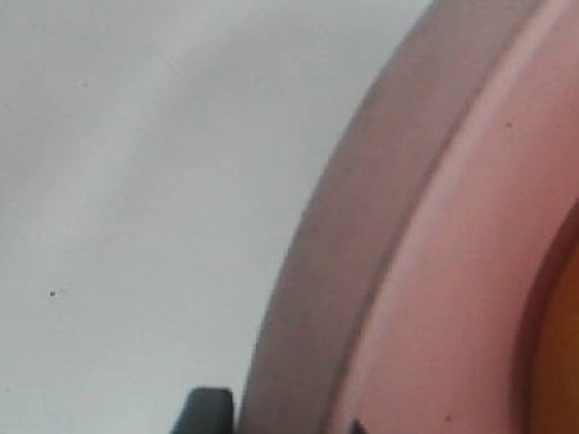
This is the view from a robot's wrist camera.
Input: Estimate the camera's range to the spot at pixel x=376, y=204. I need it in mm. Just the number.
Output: 83
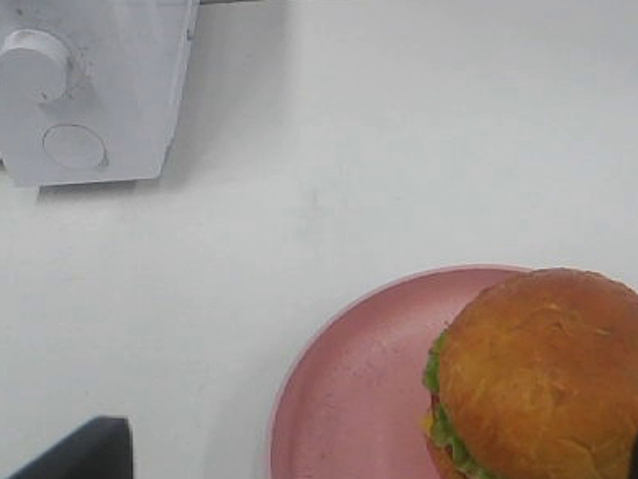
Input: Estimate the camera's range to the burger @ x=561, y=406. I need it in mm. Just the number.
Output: 300
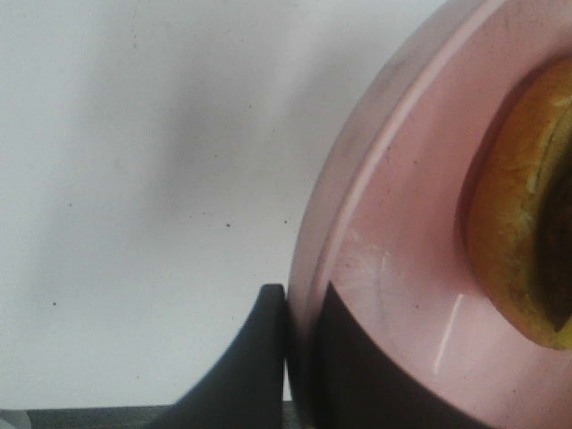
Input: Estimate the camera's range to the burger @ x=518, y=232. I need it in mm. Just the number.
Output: 128
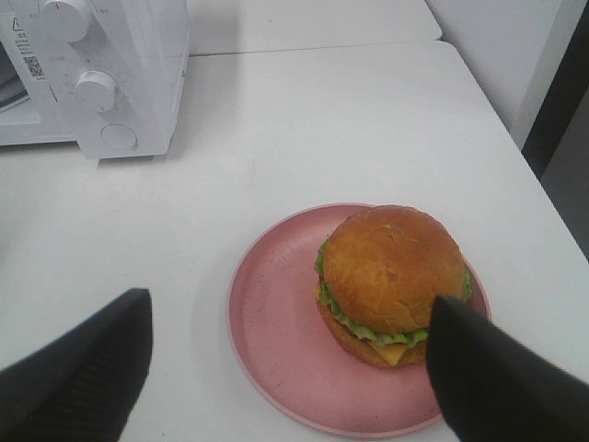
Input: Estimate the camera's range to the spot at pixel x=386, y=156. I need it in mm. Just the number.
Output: 534
